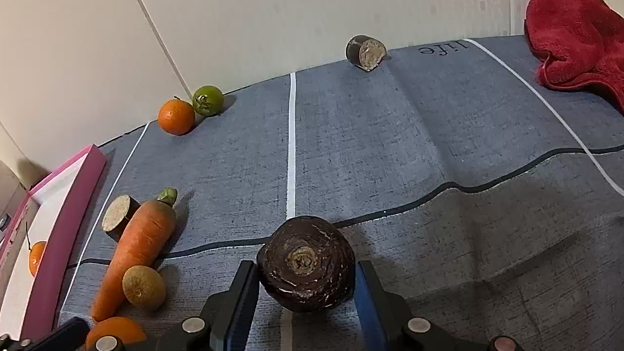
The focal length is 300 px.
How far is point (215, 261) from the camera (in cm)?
16.3
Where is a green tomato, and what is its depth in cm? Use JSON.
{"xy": [207, 100], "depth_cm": 27.5}
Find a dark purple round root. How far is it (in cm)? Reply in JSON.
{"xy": [307, 260], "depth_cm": 11.5}
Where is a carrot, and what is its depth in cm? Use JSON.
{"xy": [154, 223], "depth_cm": 17.0}
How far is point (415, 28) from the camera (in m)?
0.26
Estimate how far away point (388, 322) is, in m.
0.08
